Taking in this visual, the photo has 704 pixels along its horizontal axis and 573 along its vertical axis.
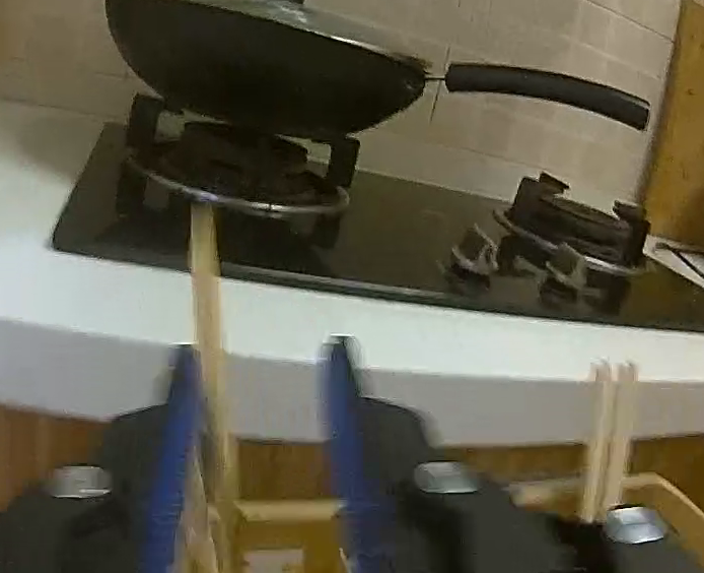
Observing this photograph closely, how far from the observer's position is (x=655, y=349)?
1.529ft

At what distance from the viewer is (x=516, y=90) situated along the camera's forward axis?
476mm

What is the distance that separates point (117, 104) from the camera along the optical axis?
0.771 meters

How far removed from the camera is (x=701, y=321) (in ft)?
1.850

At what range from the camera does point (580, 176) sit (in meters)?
1.045

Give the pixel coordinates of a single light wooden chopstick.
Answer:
[213,349]

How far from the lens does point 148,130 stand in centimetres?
55.4

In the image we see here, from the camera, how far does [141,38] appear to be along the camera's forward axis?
441 mm

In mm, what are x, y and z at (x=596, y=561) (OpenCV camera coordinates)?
(34, 38, 75)

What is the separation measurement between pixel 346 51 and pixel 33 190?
0.258 metres

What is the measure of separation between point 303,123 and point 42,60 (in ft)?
1.472

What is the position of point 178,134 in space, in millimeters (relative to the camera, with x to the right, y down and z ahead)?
(-166, -145, 568)

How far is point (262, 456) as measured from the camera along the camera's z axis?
0.326 meters

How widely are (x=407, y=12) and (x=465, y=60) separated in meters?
0.120

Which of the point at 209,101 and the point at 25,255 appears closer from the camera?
the point at 25,255

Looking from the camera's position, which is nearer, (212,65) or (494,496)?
(494,496)

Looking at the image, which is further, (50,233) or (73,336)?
(50,233)

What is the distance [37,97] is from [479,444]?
70.5cm
